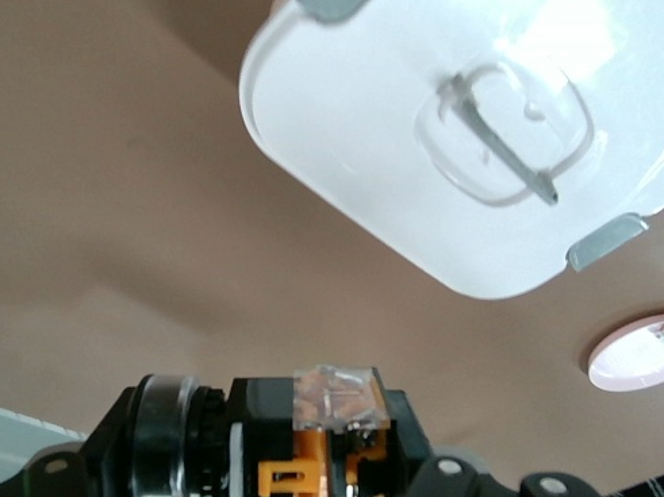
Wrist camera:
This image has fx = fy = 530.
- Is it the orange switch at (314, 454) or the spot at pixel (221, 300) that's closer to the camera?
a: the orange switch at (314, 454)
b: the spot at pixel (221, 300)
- a
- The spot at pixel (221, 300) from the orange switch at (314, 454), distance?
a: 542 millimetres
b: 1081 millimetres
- a
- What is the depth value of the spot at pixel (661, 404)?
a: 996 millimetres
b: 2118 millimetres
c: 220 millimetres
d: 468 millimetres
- a
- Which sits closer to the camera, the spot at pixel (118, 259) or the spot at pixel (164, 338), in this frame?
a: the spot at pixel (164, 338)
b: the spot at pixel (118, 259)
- b
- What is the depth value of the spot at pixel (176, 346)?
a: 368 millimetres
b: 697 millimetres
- b
